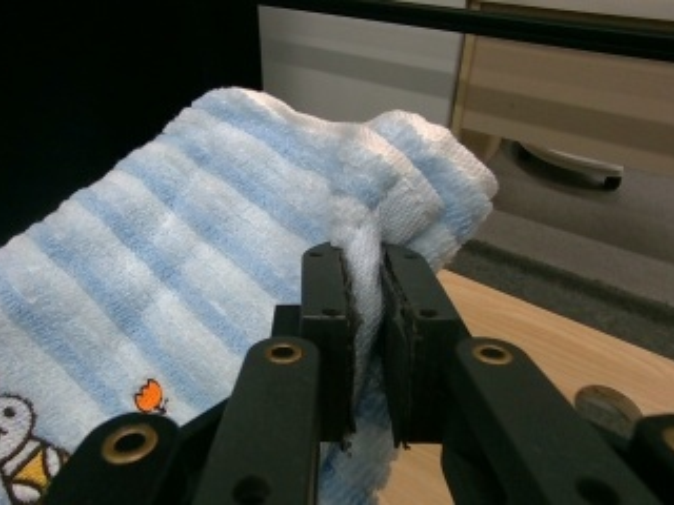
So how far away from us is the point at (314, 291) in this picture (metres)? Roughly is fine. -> The point at (314, 291) appears at a camera distance of 0.09 metres.
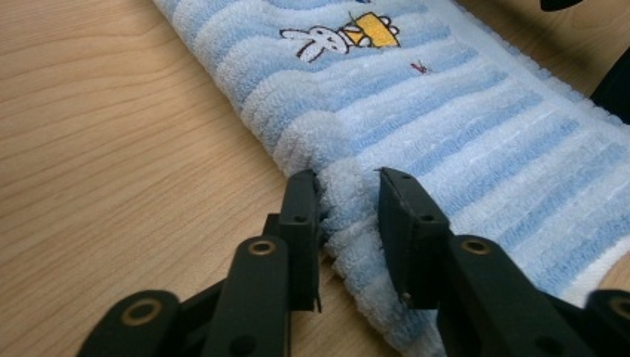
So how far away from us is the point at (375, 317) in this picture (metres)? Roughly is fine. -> The point at (375, 317) appears at a camera distance of 0.08 metres.
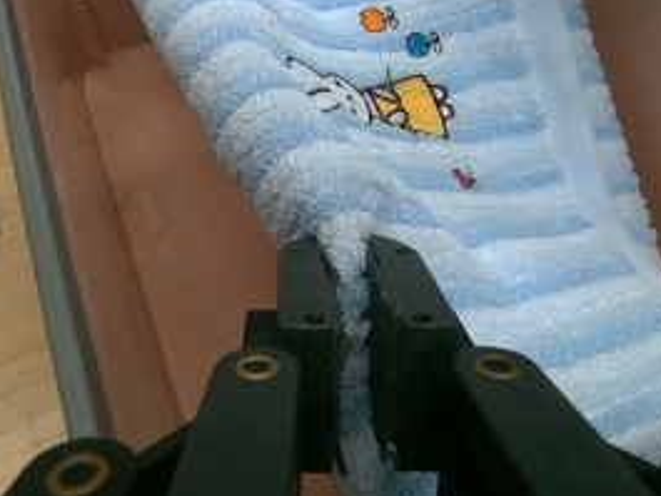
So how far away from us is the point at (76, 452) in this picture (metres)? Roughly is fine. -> The point at (76, 452) appears at a camera distance of 0.06 metres.
